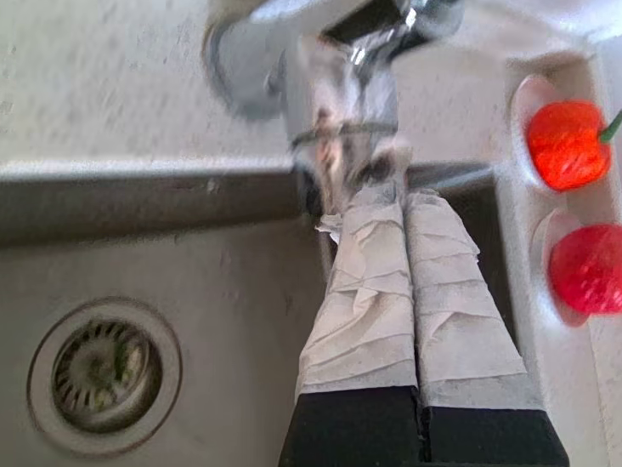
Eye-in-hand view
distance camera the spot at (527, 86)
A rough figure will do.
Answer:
Roughly 44cm
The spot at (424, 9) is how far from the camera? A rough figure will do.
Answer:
Roughly 19cm
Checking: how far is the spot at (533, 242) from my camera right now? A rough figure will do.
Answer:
Roughly 43cm
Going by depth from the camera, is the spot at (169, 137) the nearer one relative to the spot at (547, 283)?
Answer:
Yes
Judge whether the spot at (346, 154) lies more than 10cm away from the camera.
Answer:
Yes
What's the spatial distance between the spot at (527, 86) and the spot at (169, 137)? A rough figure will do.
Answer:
Roughly 33cm
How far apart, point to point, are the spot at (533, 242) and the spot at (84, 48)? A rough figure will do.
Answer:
Roughly 35cm
